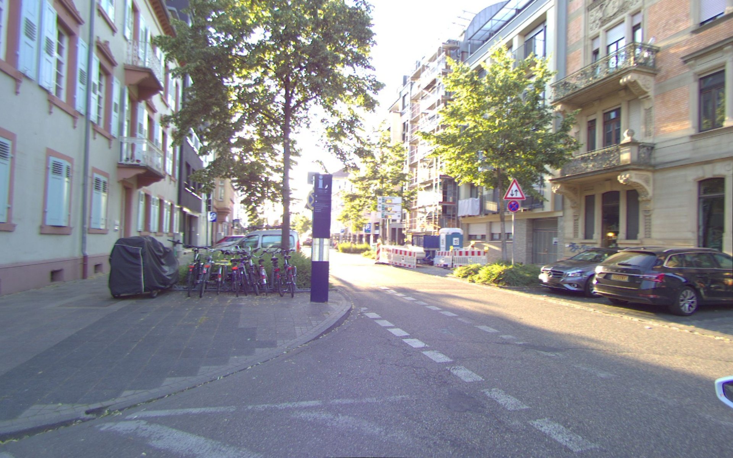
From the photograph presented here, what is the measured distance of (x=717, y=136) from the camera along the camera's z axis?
13007mm

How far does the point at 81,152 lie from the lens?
34.9 ft

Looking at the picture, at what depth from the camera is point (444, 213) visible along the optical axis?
30462 millimetres

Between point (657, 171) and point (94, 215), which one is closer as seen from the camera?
point (94, 215)

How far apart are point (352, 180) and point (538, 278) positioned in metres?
20.4

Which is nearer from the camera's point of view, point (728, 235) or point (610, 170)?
point (728, 235)

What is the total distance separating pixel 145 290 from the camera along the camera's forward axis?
8.77 metres

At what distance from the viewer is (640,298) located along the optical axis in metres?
8.42

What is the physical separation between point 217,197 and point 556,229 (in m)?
36.7

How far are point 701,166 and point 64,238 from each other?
2044 cm

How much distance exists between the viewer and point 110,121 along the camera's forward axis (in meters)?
12.7

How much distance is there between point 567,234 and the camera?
63.1 ft

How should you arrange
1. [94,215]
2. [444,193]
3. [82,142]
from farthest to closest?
[444,193] → [94,215] → [82,142]

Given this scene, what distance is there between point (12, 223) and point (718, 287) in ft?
52.2

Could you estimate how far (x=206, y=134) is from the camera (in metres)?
12.9

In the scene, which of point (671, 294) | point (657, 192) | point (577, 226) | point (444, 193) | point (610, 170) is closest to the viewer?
point (671, 294)

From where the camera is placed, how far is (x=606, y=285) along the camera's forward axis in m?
9.20

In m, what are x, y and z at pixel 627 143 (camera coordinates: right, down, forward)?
(10.32, -3.39, 15.01)

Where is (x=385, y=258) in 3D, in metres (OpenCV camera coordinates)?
(1.02, 1.59, 23.46)

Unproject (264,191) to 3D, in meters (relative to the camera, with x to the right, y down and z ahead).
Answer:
(-8.36, -3.09, 29.91)

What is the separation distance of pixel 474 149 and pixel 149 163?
12.2 meters

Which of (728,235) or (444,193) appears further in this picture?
(444,193)

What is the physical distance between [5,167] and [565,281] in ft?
45.5
